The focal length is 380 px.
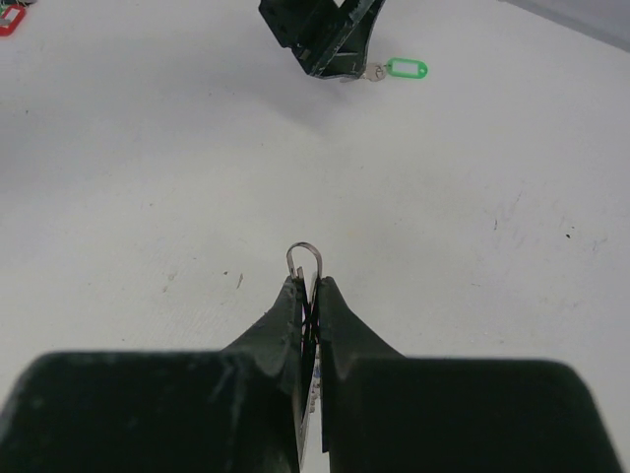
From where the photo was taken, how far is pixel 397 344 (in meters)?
0.356

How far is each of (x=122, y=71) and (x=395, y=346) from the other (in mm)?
436

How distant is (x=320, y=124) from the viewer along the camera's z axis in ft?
1.401

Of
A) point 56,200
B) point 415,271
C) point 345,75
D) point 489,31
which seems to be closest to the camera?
point 345,75

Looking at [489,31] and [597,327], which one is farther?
[489,31]

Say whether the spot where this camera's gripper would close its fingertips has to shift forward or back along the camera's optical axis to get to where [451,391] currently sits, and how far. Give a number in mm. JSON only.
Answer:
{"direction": "back", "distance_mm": 117}

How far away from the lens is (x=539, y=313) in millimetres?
364

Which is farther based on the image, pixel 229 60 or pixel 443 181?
pixel 229 60

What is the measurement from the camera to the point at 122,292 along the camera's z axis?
37.2cm

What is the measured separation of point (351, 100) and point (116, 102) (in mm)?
271

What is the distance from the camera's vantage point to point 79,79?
1.467 ft

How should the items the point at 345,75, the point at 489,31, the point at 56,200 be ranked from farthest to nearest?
the point at 489,31 > the point at 56,200 > the point at 345,75

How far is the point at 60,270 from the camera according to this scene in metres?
0.379

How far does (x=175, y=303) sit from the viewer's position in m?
0.369

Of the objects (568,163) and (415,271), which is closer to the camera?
(415,271)

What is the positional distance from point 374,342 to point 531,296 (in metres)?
0.346

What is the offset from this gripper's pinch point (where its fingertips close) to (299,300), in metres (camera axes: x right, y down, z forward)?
(-0.004, 0.000, -0.036)

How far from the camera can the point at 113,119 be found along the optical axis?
0.430 m

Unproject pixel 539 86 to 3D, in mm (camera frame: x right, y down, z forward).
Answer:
(260, -178, 442)

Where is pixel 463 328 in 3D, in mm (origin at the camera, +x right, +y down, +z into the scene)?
(138, 84, 360)

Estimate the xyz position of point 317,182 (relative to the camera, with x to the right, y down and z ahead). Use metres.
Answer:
(0.001, -0.060, 0.406)

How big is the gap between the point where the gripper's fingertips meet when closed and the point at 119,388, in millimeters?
118

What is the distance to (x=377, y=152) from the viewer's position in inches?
16.40

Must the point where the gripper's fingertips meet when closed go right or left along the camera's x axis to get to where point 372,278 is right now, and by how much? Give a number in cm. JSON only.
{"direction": "right", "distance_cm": 5.6}

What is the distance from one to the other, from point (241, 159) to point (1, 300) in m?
0.273

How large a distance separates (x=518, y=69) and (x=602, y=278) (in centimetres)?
25.4

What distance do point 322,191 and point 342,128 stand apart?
0.261 feet
